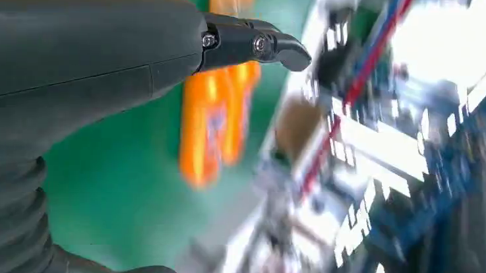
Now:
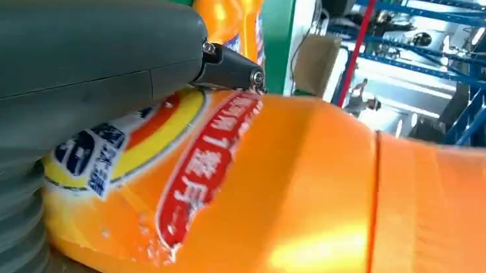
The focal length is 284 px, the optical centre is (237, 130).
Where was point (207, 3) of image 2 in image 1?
[202, 83]
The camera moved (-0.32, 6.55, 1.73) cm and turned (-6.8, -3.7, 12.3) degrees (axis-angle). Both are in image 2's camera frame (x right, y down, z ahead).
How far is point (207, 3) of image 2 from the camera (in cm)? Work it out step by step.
In image 1: (202, 83)
Lens distortion: small
With the camera's turn undone = (202, 83) rotated by (6.8, 3.7, -12.3) degrees = (207, 55)
Shift in y = 55 - 3 = 52 px
Pixels from centre = 55 - 130 = -75 px
Depth = (focal length * move down - pixels from centre * move ahead) / shift = (284 * 6.55 - (-75) * 1.73) / 52 = (1860.2 - (-129.75)) / 52 = 1989.95 / 52 = 38.3 cm
